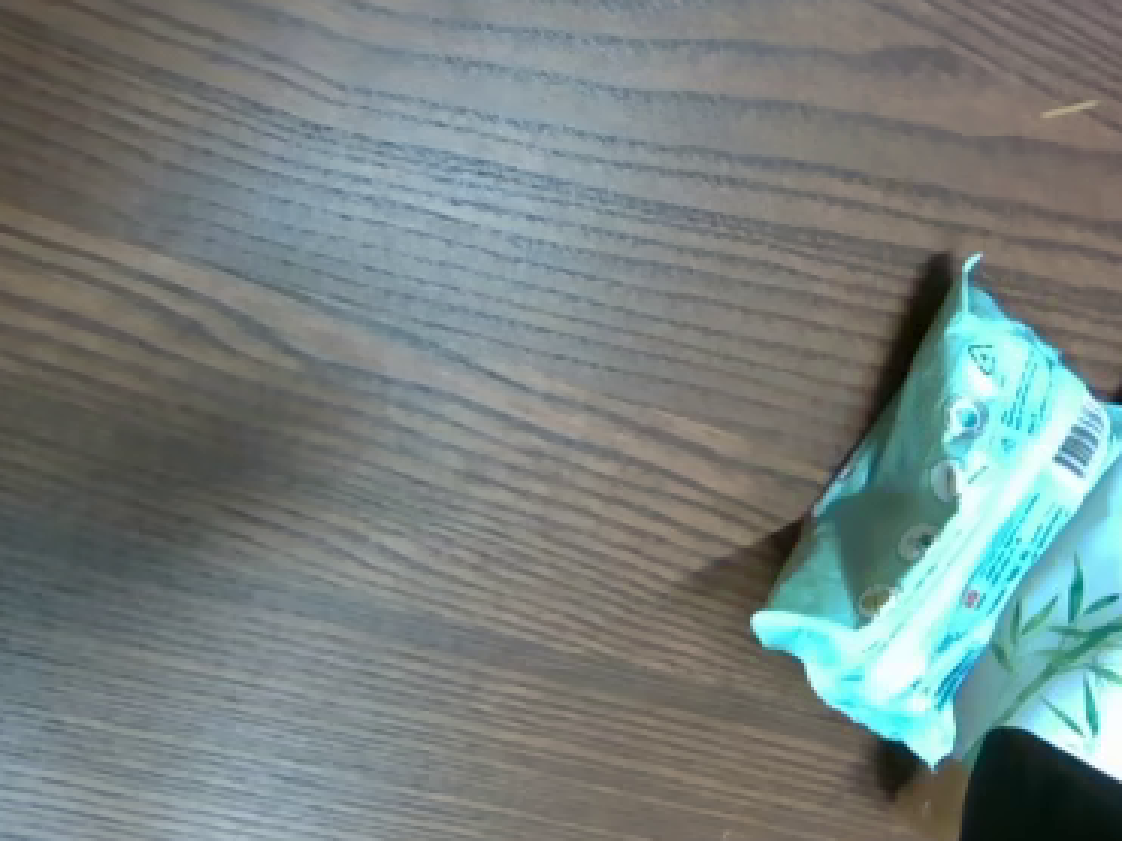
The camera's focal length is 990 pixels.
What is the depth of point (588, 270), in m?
0.26
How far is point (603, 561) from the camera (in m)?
0.28
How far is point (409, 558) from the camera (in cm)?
26.4
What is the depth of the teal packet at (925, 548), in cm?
27.6
